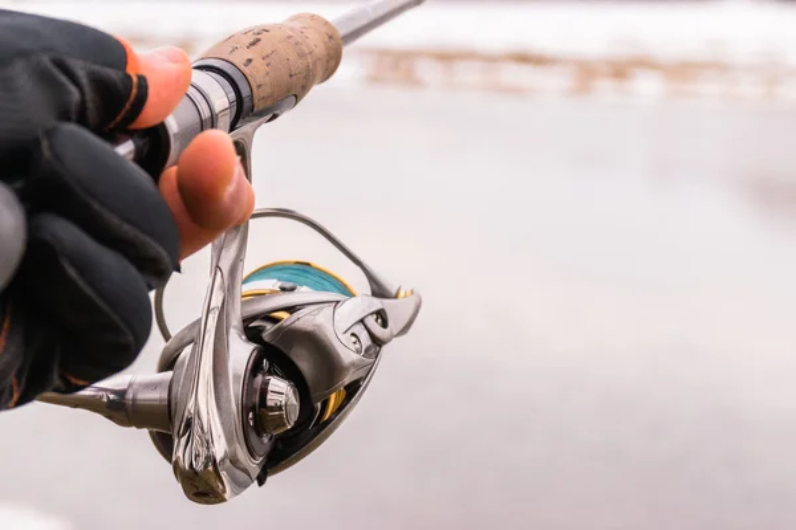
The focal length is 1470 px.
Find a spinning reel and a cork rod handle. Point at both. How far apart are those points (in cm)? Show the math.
Spinning reel: pixel (258, 369), depth ≈ 41.5 cm
Cork rod handle: pixel (283, 57), depth ≈ 41.4 cm
Gap across the image ≈ 8.8 cm
Depth gap = 41.5 - 41.4 = 0.1 cm
Straight-line distance = sqrt(gap across the image^2 + depth gap^2) = sqrt(8.8^2 + 0.1^2) = 8.8 cm
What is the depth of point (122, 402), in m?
0.426
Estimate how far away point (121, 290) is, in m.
0.308
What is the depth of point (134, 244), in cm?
31.1
